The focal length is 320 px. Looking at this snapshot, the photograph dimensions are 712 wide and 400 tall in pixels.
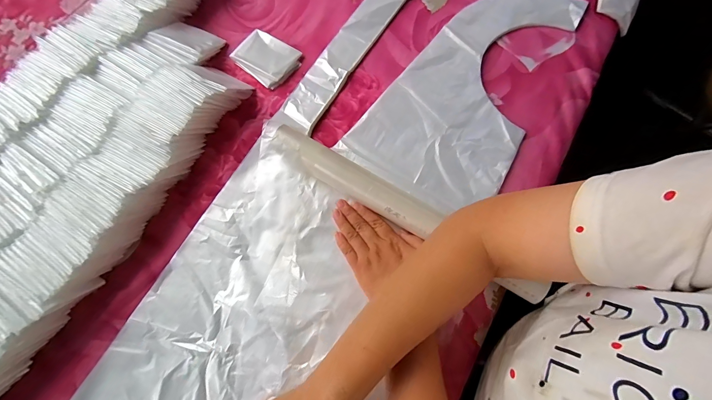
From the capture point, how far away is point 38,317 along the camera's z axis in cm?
33.5

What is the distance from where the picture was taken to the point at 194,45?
45.4cm

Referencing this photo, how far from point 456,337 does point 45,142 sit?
0.541 meters

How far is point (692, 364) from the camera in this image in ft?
0.516

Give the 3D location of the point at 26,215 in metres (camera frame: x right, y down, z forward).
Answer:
(-0.378, 0.018, 0.369)

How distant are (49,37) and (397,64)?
48.0cm

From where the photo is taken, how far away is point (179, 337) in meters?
0.365

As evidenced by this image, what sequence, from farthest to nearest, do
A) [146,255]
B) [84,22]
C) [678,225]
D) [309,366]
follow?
[84,22], [146,255], [309,366], [678,225]

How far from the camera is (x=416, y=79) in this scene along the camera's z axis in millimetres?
457

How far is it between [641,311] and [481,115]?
0.300 m

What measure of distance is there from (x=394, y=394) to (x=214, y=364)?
7.95 inches

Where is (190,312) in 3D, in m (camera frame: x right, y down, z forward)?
(-0.191, 0.130, 0.373)

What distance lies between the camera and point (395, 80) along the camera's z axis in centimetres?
45.6

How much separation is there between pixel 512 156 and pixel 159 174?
442mm

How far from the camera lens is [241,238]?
39.9 centimetres

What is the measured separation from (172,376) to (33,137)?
1.093 ft

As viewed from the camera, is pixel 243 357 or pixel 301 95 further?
pixel 301 95

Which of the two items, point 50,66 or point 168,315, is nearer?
point 168,315

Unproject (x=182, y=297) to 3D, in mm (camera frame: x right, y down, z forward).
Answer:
(-203, 114, 377)

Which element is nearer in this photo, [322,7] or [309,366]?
[309,366]

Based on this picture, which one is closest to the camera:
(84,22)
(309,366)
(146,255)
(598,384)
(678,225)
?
(678,225)

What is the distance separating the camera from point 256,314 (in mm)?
369

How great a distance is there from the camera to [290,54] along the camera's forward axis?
472 millimetres
